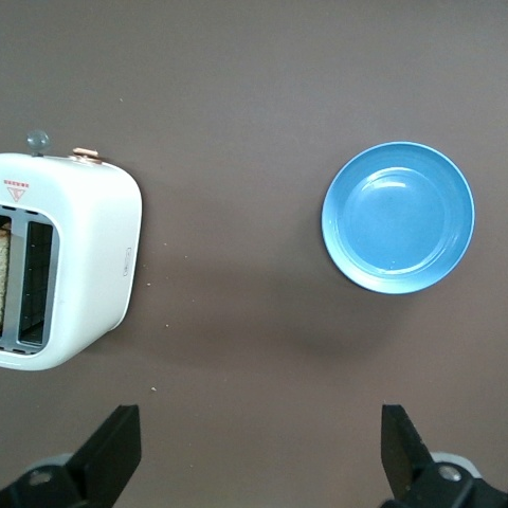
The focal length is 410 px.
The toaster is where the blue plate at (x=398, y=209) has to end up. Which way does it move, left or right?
left
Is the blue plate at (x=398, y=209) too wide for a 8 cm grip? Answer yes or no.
yes
